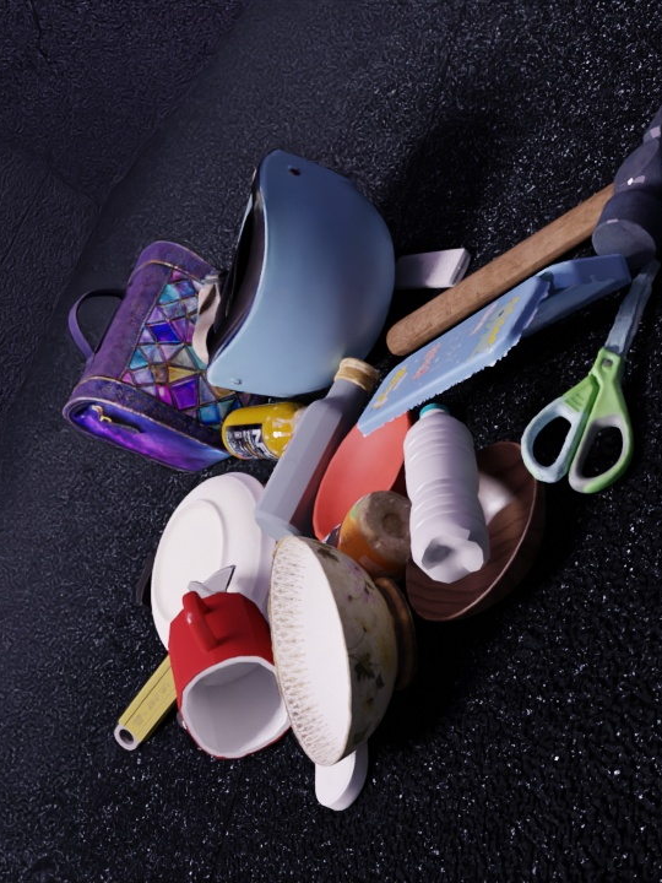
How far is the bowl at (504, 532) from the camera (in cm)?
68.3
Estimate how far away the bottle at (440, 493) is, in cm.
68.0
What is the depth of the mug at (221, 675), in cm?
83.8
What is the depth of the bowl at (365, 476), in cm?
85.1
